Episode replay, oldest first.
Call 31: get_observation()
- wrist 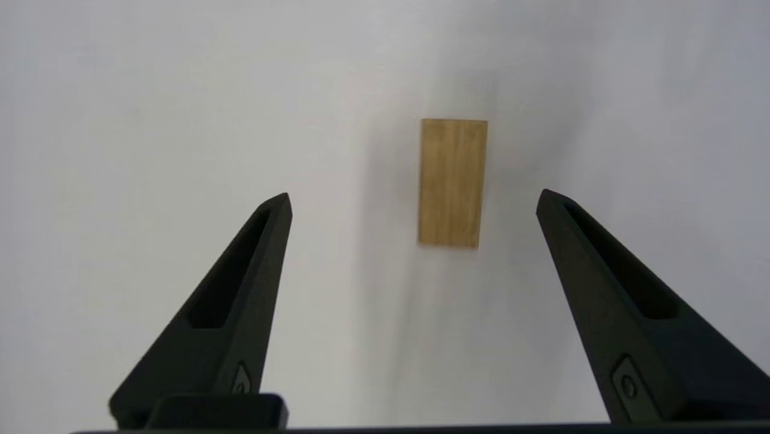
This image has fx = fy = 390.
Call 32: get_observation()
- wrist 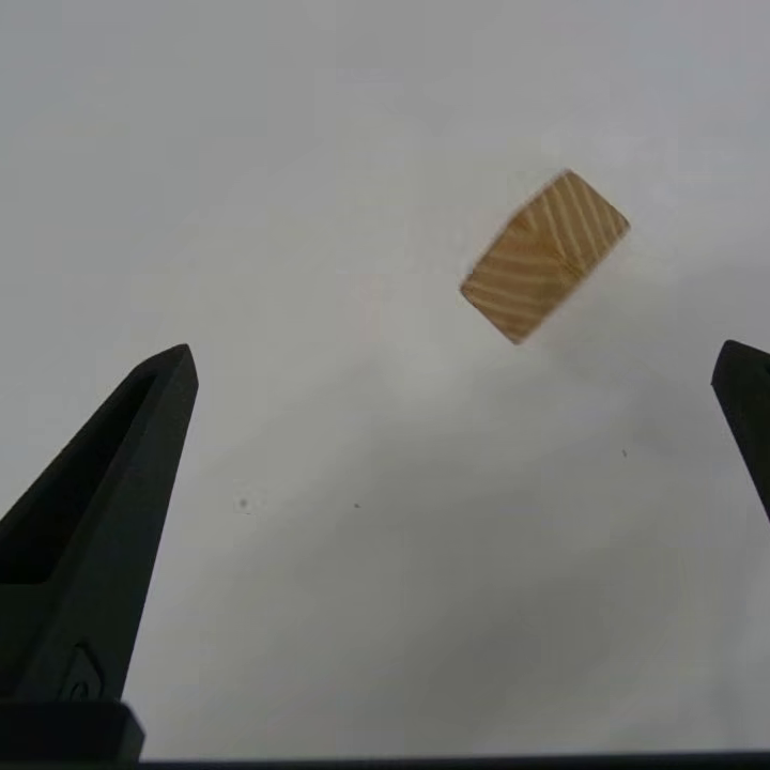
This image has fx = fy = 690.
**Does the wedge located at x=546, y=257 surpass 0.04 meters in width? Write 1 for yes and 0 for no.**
0

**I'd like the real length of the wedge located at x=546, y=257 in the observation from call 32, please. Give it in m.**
0.049

